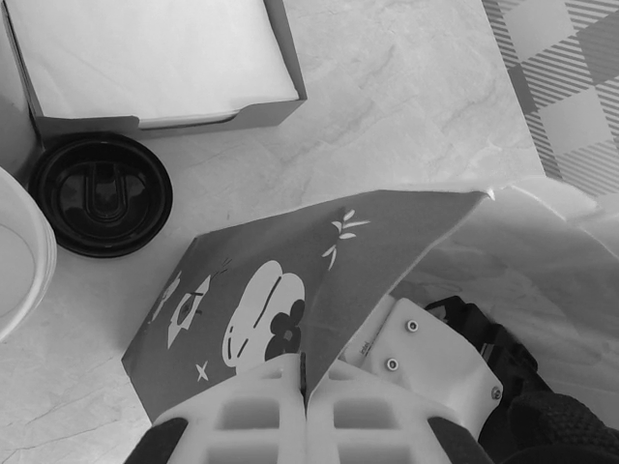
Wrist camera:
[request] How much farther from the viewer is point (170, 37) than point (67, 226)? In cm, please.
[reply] 3.9 cm more distance.
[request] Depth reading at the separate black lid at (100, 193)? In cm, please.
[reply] It's roughly 27.8 cm from the lens.
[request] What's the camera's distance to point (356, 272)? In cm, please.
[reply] Its depth is about 8.7 cm.
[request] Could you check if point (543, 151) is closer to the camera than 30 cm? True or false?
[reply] False
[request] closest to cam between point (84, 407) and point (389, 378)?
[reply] Point (389, 378) sits closer.
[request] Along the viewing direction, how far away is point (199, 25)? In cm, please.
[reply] Depth: 31.4 cm.
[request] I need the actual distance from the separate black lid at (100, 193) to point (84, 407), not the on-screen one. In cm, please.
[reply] It comes to 15.5 cm.
